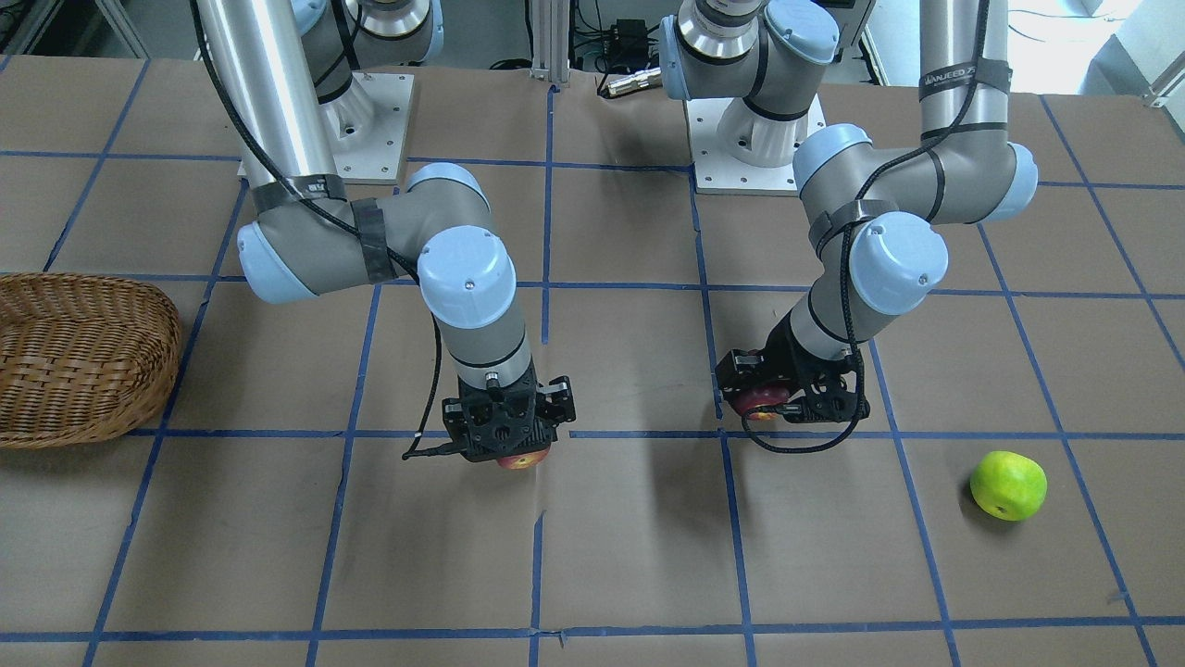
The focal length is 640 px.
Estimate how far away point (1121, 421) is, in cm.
90.2
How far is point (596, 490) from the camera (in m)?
0.82
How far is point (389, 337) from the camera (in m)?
0.91
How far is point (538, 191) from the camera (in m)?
1.06
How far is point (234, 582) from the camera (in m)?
0.75
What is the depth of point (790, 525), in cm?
80.7
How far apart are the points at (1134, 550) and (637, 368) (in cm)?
66.6
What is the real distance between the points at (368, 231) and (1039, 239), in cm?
104.6
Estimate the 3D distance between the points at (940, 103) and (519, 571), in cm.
66.9
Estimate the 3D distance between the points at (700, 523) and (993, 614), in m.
0.36
